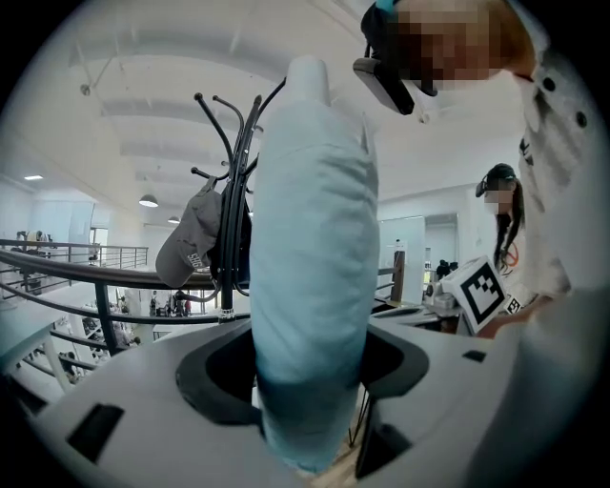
Prompt: how far away is the furled pale-blue umbrella at (314, 237) from the camera in this shot
(Unit: centimeters) Answer in JSON.
Response: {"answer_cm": 6.2}

Prompt: how about the spot at pixel (326, 216), is it farther than 15 cm from the camera
Answer in JSON.
Response: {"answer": false}

Prompt: Depth reading at the spot at pixel (320, 294) in centimeters? Answer in JSON.
Response: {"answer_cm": 6.2}

Prompt: Please tell me the depth of the spot at pixel (307, 243) as seen from the camera. (Unit: centimeters) Answer in JSON.
Response: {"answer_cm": 6.3}

Prompt: Estimate depth: the spot at pixel (318, 248). (Unit: centimeters) Answer in JSON.
Response: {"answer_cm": 6.2}

Prompt: Judging from the image, how far is the spot at pixel (318, 248) from the furled pale-blue umbrella at (314, 237) in centimeters? Answer in JSON.
Response: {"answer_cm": 0.5}

Prompt: From the camera, how far is the spot at pixel (308, 288) in centimeters? Answer in JSON.
Response: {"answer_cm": 6.2}

